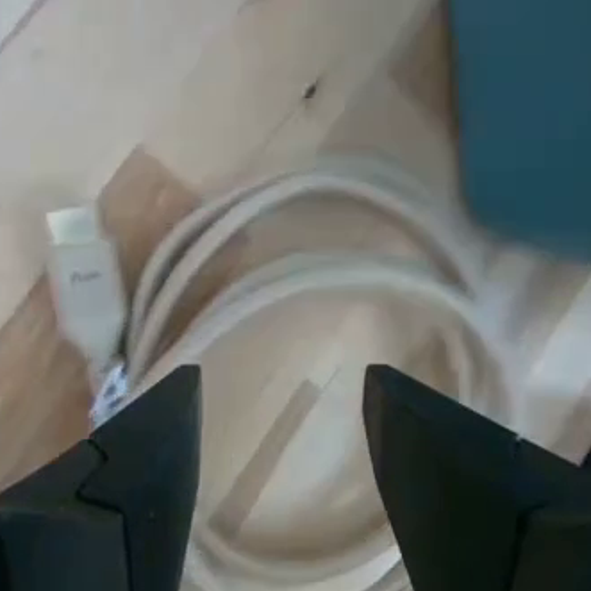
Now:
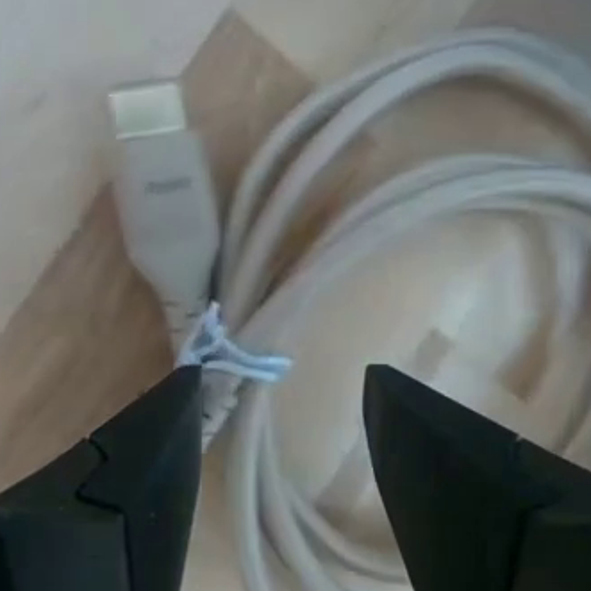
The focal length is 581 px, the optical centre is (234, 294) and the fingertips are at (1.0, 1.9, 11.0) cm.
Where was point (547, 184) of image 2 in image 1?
[390, 270]
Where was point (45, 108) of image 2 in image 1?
out of view
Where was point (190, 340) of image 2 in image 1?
[104, 387]
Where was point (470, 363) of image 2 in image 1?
[337, 406]
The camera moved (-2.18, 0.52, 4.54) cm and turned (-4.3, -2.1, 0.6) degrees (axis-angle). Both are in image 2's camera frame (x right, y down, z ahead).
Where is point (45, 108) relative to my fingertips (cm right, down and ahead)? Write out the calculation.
In image 1: out of view, so can't triangulate
Estimated depth ~ 11.4 cm
Right of the camera = (x - centre x) * depth / focal length = (45 - 234) * 11.4 / 581 = -3.7 cm
Down from the camera = (y - centre y) * depth / focal length = (108 - 294) * 11.4 / 581 = -3.6 cm
Offset = (right, down, depth) - fingertips = (-3.7, -3.6, 11.4) - (1.0, 1.9, 11.0) = (-4.7, -5.5, 0.4) cm
Would the fingertips close on that exact spot? no
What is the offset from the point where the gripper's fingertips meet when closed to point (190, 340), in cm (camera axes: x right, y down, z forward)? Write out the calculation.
In image 1: (104, 387)
Lens distortion: small
Corrected for the turn = (104, 387) rotated by (4.3, 2.1, -0.6) degrees = (128, 343)
Parallax in x = 128 - 190 = -62 px
Pixels from centre = 128 - 234 = -106 px
Depth = (focal length * move right - pixels from centre * move ahead) / parallax = (581 * (-2.18) - (-106) * 4.54) / (-62) = (-1266.58 - (-481.24)) / (-62) = -785.34 / (-62) = 12.7 cm
Right of the camera = (x - centre x) * depth / focal length = (190 - 234) * 12.7 / 581 = -1.0 cm
Down from the camera = (y - centre y) * depth / focal length = (340 - 294) * 12.7 / 581 = 1.0 cm
Offset = (right, down, depth) - fingertips = (-1.0, 1.0, 12.7) - (1.0, 1.9, 11.0) = (-2.0, -0.9, 1.7) cm
Would the fingertips close on that exact spot? no
